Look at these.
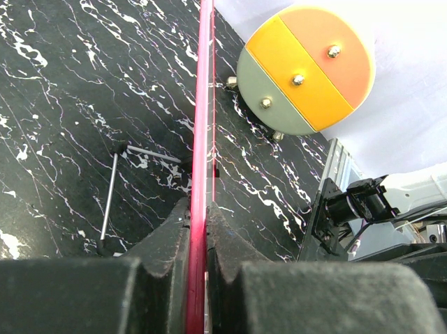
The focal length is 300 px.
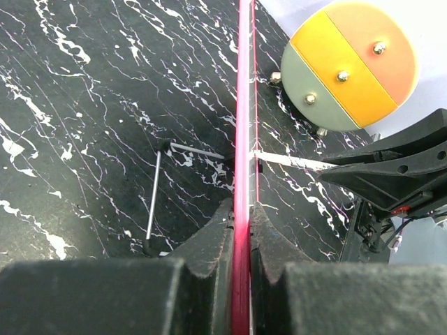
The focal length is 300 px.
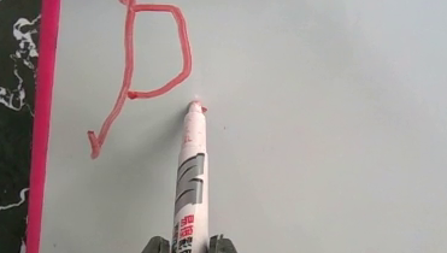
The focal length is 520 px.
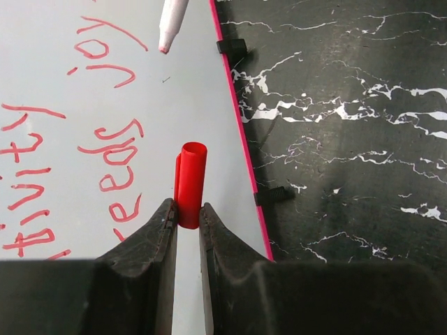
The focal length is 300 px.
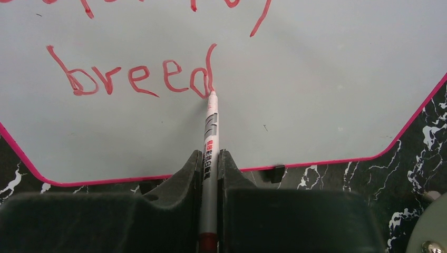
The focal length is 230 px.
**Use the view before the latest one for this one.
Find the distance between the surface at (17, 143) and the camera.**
21.7 cm

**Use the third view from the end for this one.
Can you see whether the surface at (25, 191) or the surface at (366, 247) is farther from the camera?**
the surface at (25, 191)

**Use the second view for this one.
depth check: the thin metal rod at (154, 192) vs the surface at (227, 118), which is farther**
the surface at (227, 118)

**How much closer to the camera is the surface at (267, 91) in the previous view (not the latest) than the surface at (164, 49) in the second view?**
17.7 cm

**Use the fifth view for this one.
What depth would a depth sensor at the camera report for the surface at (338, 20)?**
17.4 cm

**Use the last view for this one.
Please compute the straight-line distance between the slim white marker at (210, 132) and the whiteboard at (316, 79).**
11.5 cm

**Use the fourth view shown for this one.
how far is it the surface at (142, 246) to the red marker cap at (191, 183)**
4.9 cm

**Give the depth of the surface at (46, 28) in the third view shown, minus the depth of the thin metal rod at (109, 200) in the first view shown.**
-18.1 cm

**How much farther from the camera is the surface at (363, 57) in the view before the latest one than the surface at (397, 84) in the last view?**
5.7 cm

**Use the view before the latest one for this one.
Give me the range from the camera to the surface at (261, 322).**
3.6 cm

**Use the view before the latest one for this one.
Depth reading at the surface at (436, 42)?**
26.0 cm

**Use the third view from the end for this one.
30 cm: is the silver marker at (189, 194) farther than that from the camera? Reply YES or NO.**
NO

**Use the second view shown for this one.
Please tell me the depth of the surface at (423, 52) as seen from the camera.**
67.7 cm

